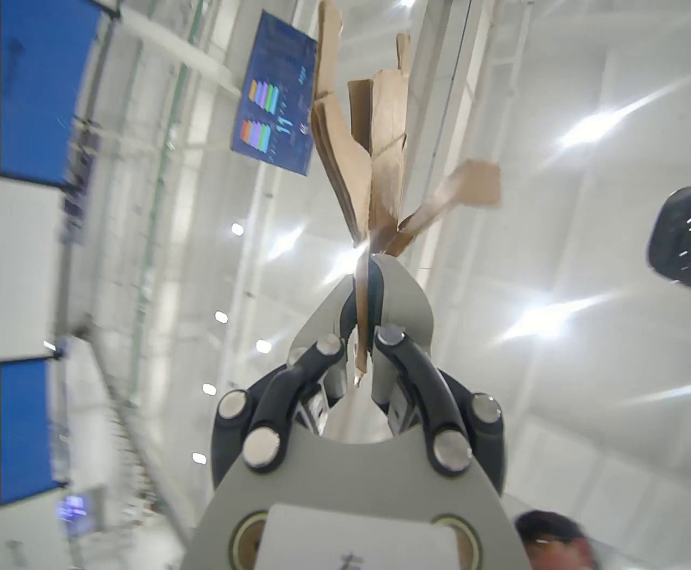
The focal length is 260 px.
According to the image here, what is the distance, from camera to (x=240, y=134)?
9.079 feet

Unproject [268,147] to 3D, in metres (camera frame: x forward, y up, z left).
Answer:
(2.953, 1.466, 0.972)

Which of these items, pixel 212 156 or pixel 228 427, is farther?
pixel 212 156

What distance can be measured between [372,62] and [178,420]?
23.031 ft

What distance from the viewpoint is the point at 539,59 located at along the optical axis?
227.8 centimetres

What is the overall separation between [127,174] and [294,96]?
9.673 feet

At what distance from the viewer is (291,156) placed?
313.1 cm

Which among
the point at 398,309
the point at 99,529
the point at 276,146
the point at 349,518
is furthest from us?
the point at 99,529

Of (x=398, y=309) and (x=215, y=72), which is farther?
(x=215, y=72)

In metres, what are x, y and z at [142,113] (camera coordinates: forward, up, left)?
(3.487, 2.323, 3.053)

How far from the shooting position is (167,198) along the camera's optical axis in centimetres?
395.9

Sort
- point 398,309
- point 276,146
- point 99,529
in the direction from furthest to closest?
point 99,529 > point 276,146 > point 398,309

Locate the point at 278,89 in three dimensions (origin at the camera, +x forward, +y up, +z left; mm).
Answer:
(2782, 2037, 820)

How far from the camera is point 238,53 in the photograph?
3.404 m

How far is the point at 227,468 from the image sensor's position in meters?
0.060

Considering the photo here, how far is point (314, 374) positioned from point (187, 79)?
4973 mm

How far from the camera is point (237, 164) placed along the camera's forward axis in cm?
414.8

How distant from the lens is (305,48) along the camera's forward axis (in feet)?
9.132

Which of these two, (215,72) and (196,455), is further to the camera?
(196,455)

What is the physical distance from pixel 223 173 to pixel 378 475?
4.999 m

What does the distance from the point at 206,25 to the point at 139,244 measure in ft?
11.069

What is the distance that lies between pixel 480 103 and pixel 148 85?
14.200 ft

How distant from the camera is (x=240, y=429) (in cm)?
6.6
